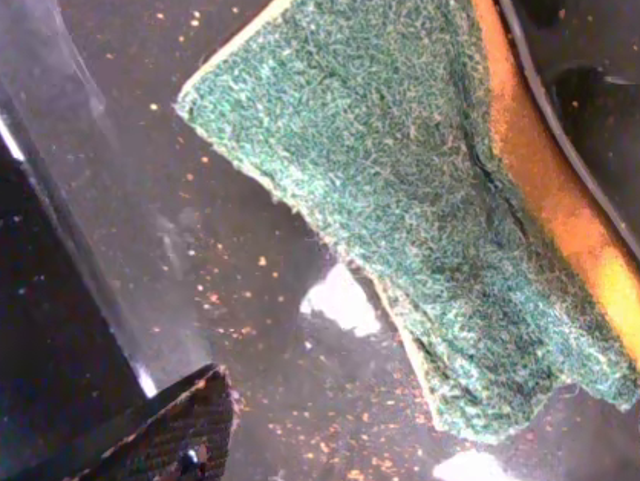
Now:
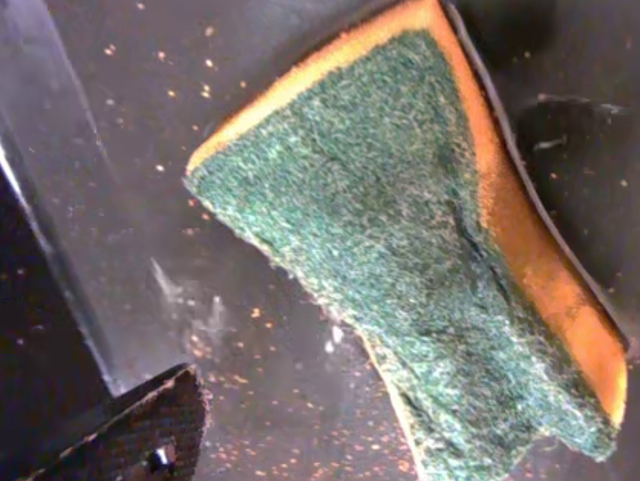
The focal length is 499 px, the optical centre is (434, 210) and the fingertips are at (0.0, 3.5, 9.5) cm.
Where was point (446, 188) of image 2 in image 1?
[457, 109]
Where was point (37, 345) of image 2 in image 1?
[40, 295]
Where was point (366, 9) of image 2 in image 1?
out of view
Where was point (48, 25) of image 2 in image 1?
out of view
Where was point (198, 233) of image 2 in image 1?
[198, 178]
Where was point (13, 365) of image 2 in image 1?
[16, 314]
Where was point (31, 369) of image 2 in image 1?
[36, 319]
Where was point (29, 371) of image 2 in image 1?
[34, 321]
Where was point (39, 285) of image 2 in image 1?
[38, 233]
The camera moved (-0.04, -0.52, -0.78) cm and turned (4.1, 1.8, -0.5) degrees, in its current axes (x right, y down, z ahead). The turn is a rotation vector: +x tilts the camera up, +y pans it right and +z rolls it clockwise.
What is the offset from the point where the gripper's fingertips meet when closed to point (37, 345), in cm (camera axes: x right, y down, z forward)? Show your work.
Match in image 1: (40, 295)
Lens distortion: small
With the camera's turn undone = (40, 295) rotated by (-4.1, -1.8, 0.5) degrees = (7, 331)
Parallax in x = 7 − 37 = -30 px
Pixels from centre = 7 − 434 = -427 px
Depth = (focal length × move right − pixels from centre × move ahead) ÷ parallax = (499 × (-0.04) − (-427) × (-0.78)) ÷ (-30) = (-19.96 − 333.06) ÷ (-30) = -353.02 ÷ (-30) = 11.8 cm
Right of the camera = (x − centre x) × depth ÷ focal length = (37 − 434) × 11.8 ÷ 499 = -9.4 cm
Down from the camera = (y − centre y) × depth ÷ focal length = (345 − 210) × 11.8 ÷ 499 = 3.2 cm
From the fingertips = (right, down, depth) − fingertips = (-9.4, 3.2, 11.8) − (0.0, 3.5, 9.5) = (-9.4, -0.3, 2.3) cm
Between the fingers? no
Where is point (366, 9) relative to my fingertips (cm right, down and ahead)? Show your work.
Match in image 1: out of view, so can't triangulate
Depth ≈ 9.6 cm
Right of the camera = (x − centre x) × depth ÷ focal length = (366 − 434) × 9.6 ÷ 499 = -1.3 cm
Down from the camera = (y − centre y) × depth ÷ focal length = (9 − 210) × 9.6 ÷ 499 = -3.9 cm
From the fingertips = (right, down, depth) − fingertips = (-1.3, -3.9, 9.6) − (0.0, 3.5, 9.5) = (-1.3, -7.4, 0.1) cm
Between the fingers? no
